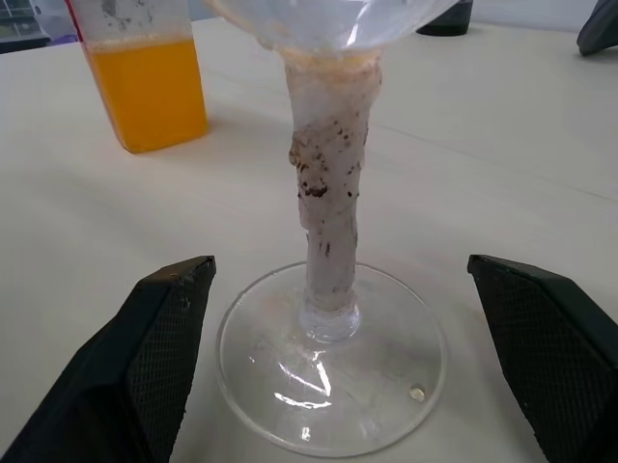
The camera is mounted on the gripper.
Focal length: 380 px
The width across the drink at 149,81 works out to 5.9 cm.
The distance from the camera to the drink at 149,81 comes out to 22.7 cm.
